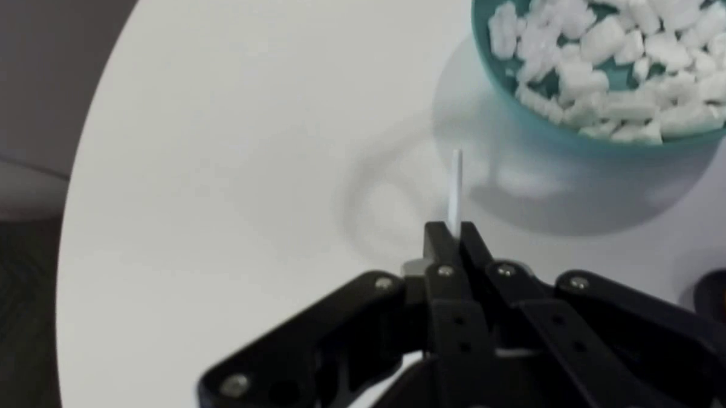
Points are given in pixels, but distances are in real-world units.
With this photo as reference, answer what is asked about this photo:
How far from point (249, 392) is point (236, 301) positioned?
0.246 m

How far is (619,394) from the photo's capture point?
74 mm

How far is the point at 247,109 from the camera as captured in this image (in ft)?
1.170

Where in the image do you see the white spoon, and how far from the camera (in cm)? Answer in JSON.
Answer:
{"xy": [456, 187], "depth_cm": 17.4}

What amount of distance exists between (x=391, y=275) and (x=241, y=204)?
9.24 inches

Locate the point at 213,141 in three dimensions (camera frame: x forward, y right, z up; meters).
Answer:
(0.358, -0.120, 0.051)

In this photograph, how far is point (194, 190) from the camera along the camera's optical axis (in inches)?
13.81

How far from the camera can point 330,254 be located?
0.307 metres

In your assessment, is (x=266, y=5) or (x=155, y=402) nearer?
(x=155, y=402)

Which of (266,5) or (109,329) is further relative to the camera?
(266,5)

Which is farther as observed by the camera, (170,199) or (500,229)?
(170,199)

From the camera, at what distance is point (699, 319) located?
0.104 metres

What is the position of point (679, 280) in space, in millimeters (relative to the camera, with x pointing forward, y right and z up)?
(249, 179, -43)

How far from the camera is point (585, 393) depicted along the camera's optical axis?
0.247 feet

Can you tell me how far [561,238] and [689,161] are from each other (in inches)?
3.41

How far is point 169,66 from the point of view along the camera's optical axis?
1.280 feet

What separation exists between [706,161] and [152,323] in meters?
0.383

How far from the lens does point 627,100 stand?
269 millimetres
